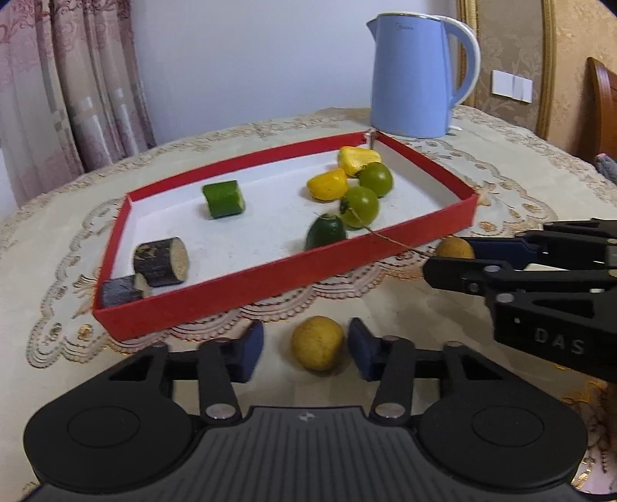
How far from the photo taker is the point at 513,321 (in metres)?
0.085

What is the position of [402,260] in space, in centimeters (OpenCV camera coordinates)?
(7.4, 0.2, 21.6)

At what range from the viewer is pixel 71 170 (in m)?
0.626

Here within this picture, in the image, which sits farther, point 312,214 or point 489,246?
point 312,214

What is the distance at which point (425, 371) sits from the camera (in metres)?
0.090

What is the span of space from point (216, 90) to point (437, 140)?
983mm

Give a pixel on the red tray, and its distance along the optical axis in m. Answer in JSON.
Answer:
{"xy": [238, 301], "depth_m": 0.183}

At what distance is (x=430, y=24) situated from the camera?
32.4 centimetres

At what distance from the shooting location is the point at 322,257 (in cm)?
18.3

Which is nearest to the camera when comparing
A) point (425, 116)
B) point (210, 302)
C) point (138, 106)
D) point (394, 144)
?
point (210, 302)

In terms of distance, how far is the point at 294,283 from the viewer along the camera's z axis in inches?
7.53

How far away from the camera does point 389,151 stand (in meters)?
0.331

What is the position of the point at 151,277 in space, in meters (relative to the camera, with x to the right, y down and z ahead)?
(-0.111, 0.015, 0.187)

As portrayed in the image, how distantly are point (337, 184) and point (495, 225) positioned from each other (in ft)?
0.543

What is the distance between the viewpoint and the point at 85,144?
65.6 cm

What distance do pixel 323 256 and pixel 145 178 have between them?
14.11 inches

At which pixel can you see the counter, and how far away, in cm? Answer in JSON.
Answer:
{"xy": [501, 162], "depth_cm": 36.3}

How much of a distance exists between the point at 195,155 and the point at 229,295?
0.357 metres

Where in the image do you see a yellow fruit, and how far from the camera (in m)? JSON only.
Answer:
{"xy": [317, 343], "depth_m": 0.141}

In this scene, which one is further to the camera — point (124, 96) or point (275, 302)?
point (124, 96)
